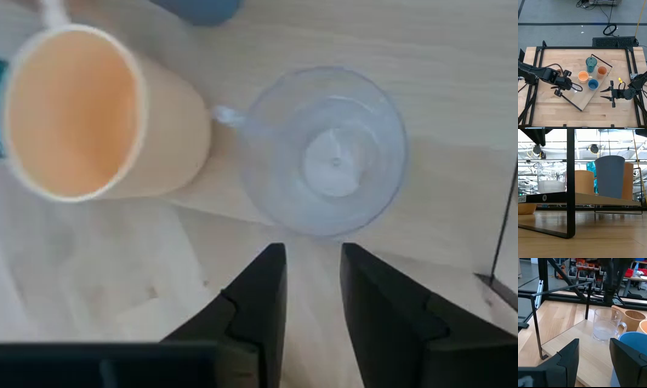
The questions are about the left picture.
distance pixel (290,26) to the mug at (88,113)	0.135 meters
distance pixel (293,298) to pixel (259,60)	0.173 meters
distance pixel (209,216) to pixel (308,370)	0.140 meters
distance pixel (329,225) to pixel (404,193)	0.049 meters
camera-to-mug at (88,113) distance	0.239 meters
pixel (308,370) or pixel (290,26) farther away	Pixel (308,370)
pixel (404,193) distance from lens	0.228 meters
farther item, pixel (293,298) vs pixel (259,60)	Pixel (293,298)
